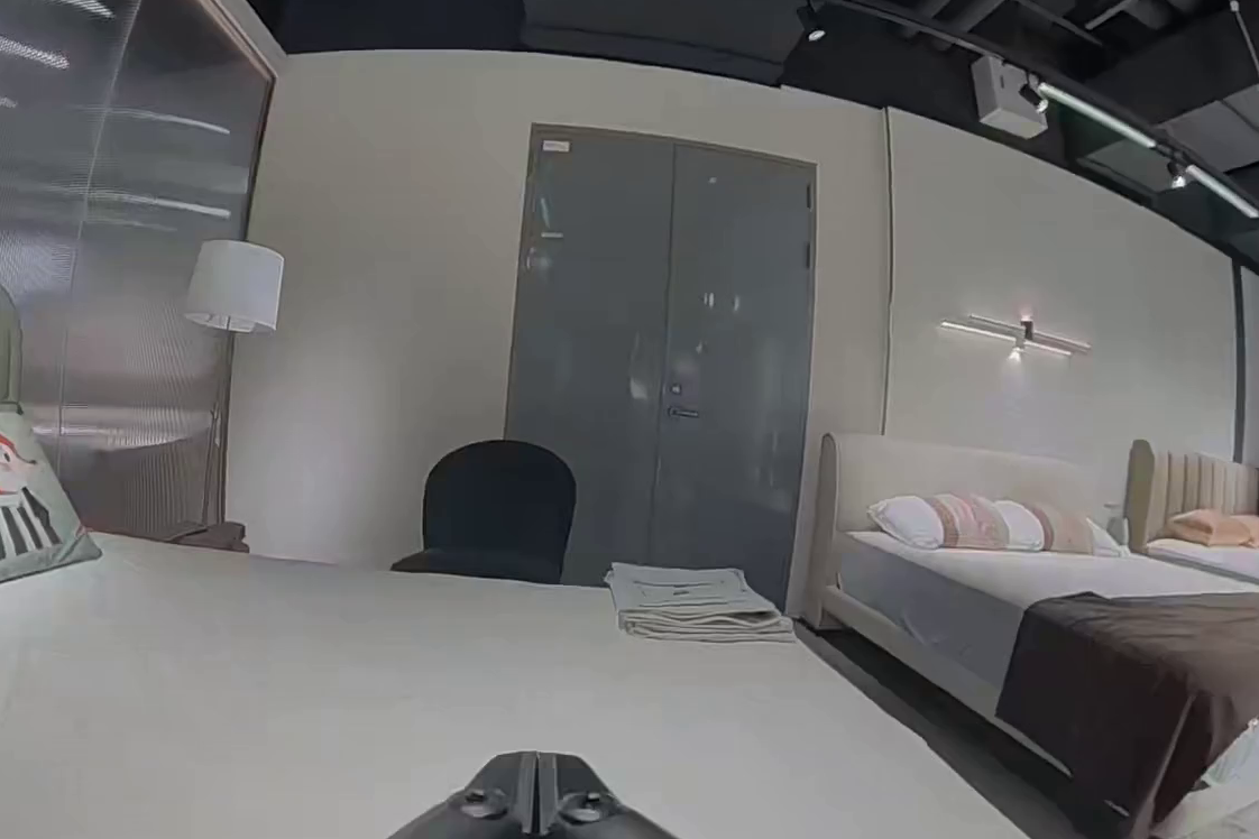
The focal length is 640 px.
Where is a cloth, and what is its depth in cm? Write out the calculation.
Pixel: (655, 598)
Edges: (614, 598), (775, 608)
Apparent size = √((775 − 614)² + (608 − 598)²) = 161 px
Actual size ≈ 29.3 cm
Distance = focal length × actual size ÷ apparent size = 640 × 29.3 ÷ 161 = 116.5 cm
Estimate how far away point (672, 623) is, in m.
1.04
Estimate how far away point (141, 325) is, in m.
2.04
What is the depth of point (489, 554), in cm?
187.7
